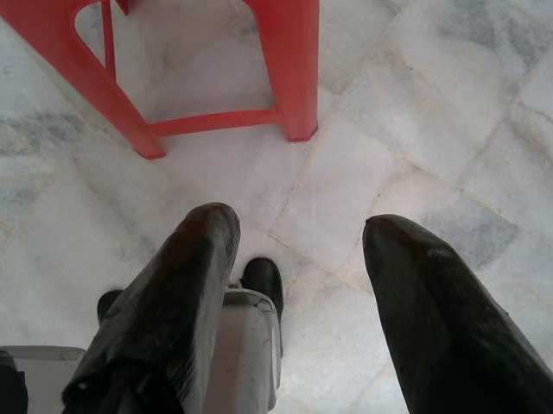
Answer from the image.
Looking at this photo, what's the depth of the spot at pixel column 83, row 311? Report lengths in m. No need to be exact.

0.63 metres

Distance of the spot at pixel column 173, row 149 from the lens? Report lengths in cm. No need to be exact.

64 centimetres

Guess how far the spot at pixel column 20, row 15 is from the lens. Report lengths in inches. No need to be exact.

11 inches

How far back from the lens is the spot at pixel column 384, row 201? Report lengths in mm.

632 millimetres

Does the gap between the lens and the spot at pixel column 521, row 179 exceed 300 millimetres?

yes

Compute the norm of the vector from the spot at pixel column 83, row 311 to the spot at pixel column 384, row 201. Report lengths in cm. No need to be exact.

59 centimetres

